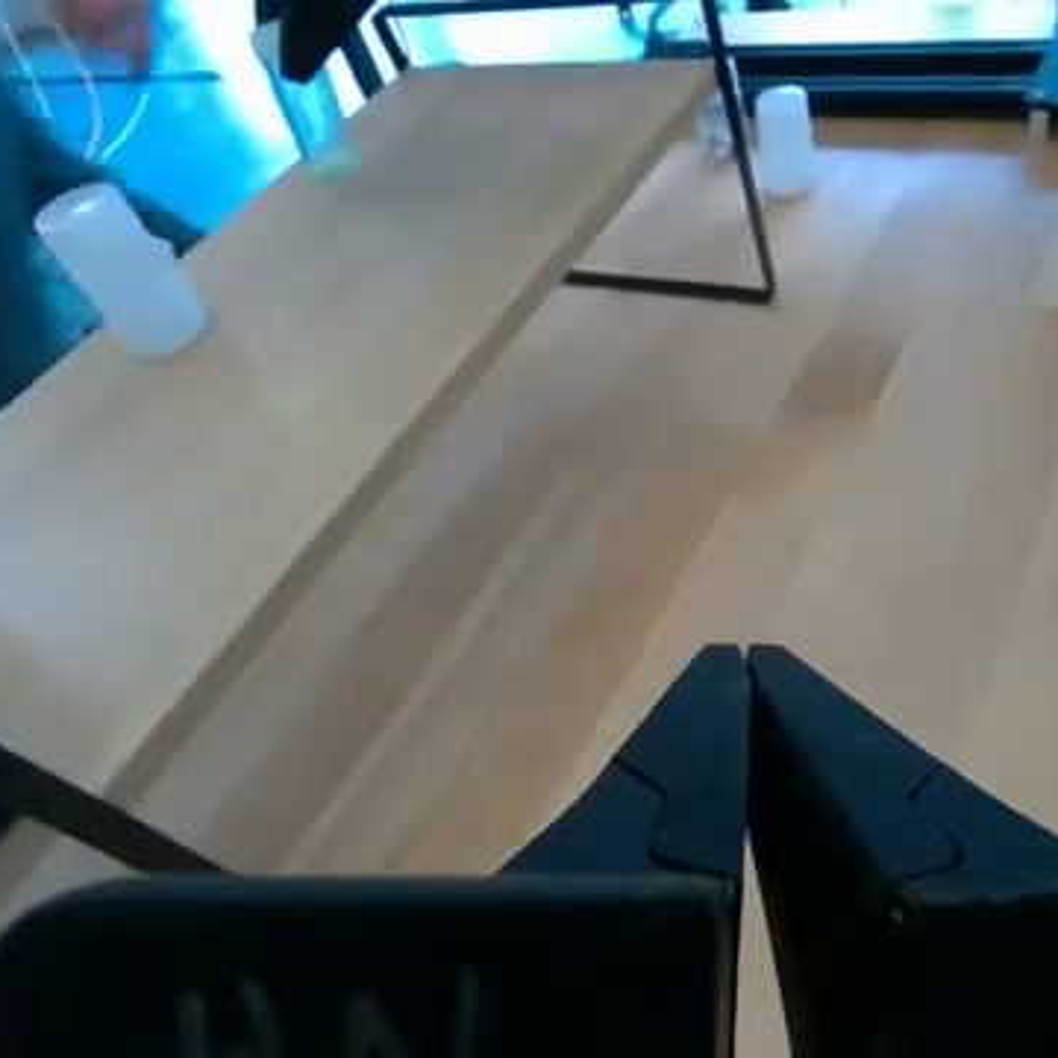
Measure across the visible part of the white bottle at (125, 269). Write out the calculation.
Real span ≈ 3.6 cm
Edge pixels: (87, 296), (164, 242)
Span in the image = √((164 − 87)² + (296 − 242)²) = 94 px
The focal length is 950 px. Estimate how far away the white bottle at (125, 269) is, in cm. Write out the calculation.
Distance from the camera = focal length × real span / span in the image = 950 × 3.6 / 94 = 36.4 cm
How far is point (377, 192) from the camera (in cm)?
43.9
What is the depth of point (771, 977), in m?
0.318
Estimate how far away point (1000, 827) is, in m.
0.067
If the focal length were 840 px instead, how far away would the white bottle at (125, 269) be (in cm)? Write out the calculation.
Distance from the camera = focal length × real span / span in the image = 840 × 3.6 / 94 = 32.2 cm
